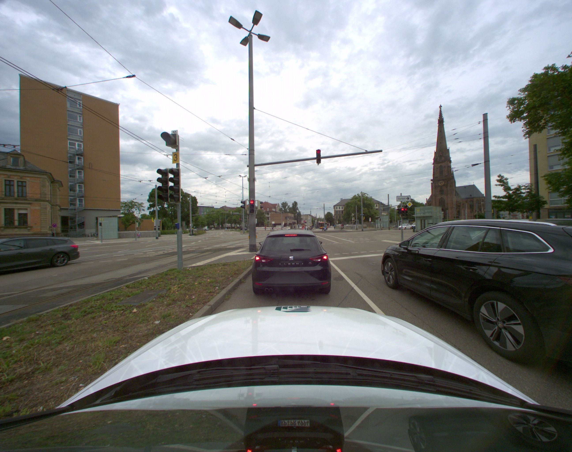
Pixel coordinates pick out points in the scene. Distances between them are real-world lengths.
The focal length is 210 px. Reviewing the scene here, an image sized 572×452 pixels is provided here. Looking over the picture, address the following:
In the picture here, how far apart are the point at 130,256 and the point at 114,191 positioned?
209 feet

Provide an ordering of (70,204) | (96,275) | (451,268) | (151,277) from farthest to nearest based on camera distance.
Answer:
(70,204)
(96,275)
(151,277)
(451,268)

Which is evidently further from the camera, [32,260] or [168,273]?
[32,260]

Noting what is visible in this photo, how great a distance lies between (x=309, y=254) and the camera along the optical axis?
14.3 ft

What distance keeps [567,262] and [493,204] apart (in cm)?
2533

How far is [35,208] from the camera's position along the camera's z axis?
3287 centimetres

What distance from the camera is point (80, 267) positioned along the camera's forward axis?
31.6ft

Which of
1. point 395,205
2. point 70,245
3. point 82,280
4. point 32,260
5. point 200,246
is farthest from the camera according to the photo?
point 395,205

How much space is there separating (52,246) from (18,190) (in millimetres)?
37354

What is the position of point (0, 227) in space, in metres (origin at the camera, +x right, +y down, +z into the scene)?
(-41.09, 0.39, 30.44)

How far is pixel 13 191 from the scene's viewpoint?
118 feet

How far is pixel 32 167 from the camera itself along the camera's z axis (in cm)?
3337

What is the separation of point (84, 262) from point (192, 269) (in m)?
8.38

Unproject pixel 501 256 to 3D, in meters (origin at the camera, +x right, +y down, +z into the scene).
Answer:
(2.59, 0.38, 2.62)

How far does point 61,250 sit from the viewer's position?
33.2 feet

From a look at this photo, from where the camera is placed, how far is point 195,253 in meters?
13.6

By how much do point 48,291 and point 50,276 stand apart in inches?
120

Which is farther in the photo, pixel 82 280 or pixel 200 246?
pixel 200 246

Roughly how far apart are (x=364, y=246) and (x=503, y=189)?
16.7 m

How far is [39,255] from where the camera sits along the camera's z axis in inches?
369

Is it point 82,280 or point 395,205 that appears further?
point 395,205

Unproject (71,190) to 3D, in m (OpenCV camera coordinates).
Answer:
(-55.37, -8.65, 54.15)

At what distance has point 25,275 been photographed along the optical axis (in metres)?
8.13
